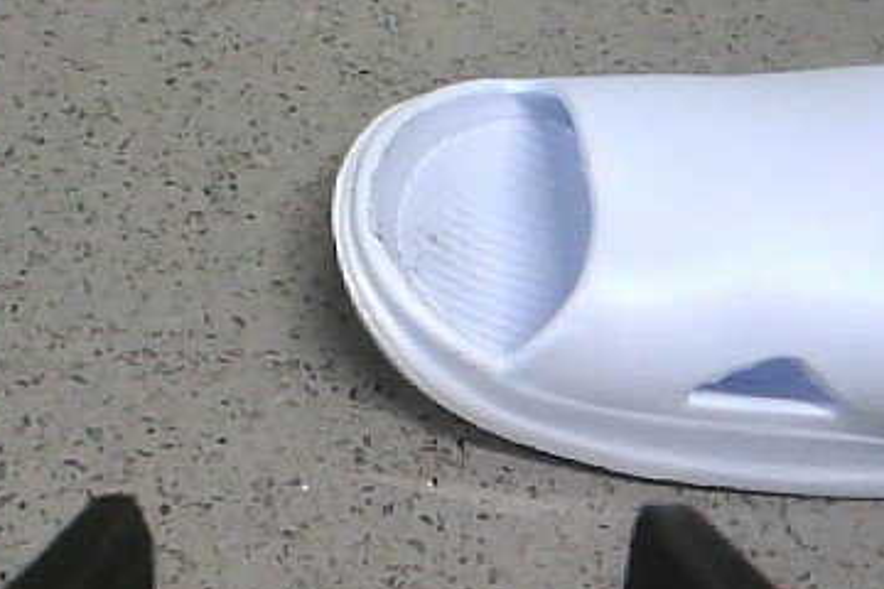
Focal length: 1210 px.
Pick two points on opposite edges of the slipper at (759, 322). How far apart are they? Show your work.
True size ≈ 8.9 cm
Edge pixels: (753, 486), (769, 76)
Apparent size = √((769 - 753)² + (486 - 76)²) = 410 px
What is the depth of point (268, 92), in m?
0.297
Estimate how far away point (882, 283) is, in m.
0.232
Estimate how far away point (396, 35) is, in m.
0.321
